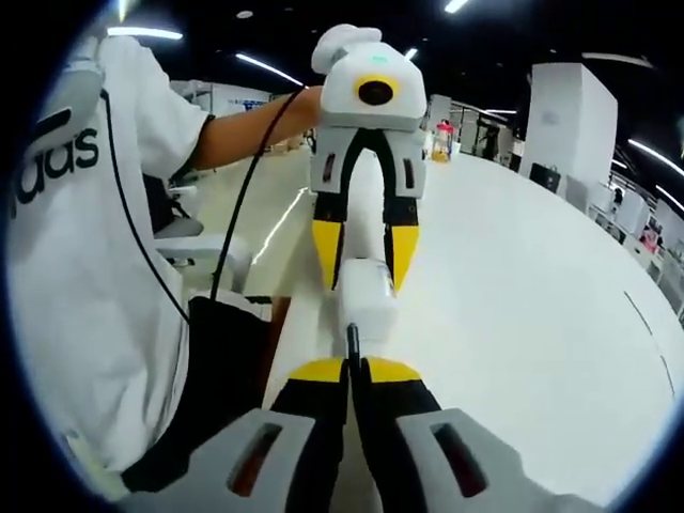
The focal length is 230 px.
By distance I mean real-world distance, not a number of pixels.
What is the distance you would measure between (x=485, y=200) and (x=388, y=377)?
0.514m

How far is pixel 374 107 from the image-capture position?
132 millimetres

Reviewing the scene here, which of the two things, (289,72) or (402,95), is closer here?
(402,95)

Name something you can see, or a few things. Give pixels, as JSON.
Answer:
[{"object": "thin dark Type-C cable plug", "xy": [352, 340]}]

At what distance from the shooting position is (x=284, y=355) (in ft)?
0.435

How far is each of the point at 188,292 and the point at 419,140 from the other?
0.393 meters

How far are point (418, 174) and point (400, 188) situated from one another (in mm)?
20

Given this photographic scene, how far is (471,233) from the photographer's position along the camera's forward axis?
11.77 inches

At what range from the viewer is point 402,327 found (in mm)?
159

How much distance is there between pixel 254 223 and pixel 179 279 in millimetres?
1749

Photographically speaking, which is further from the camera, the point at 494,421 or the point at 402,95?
the point at 402,95

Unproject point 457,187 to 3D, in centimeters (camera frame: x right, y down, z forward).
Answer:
(26.4, -18.8, 51.5)

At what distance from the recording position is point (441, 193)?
44.9cm

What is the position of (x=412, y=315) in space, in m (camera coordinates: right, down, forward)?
(0.045, 0.043, 0.169)

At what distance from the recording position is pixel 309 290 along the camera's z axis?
7.30 inches

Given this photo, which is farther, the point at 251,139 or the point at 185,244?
the point at 185,244

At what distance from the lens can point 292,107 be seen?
20.7 centimetres

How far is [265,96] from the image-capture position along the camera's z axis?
482.5 cm
